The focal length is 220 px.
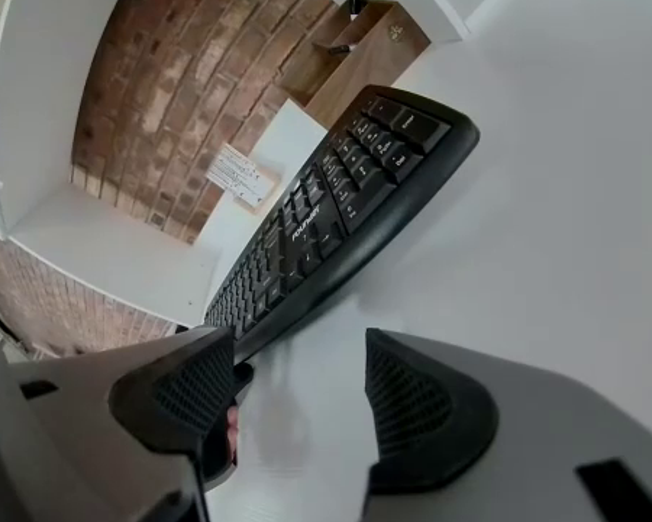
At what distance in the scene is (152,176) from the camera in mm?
453

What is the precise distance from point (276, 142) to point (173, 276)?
412 mm

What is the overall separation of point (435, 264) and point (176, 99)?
0.57 metres

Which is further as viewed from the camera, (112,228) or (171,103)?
(112,228)

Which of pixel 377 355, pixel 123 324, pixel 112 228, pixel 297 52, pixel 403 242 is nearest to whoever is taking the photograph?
pixel 377 355

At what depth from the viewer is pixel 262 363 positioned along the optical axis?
0.832 ft

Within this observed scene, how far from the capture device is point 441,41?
17.7 centimetres

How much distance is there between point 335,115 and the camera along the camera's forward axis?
246 mm

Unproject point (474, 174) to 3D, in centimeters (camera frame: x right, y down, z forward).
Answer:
(11.1, -5.8, 13.9)

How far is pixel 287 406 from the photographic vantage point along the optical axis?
200 mm

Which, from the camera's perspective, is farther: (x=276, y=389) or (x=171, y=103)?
(x=171, y=103)

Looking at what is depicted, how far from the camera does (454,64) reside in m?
0.16

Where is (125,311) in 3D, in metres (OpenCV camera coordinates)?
(-1.028, 0.309, 0.883)

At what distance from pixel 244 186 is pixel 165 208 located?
0.32 m

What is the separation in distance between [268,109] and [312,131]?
0.13m

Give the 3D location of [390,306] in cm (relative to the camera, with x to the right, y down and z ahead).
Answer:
(4.9, 3.5, 16.7)

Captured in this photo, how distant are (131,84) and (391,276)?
637mm

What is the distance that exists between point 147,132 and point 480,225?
65.1 cm

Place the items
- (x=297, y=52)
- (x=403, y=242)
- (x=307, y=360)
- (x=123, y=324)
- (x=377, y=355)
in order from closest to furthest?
(x=377, y=355) < (x=403, y=242) < (x=307, y=360) < (x=297, y=52) < (x=123, y=324)

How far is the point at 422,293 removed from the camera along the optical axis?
150 millimetres

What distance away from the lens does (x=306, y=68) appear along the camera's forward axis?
0.27 metres

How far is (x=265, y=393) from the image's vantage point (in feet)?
0.75
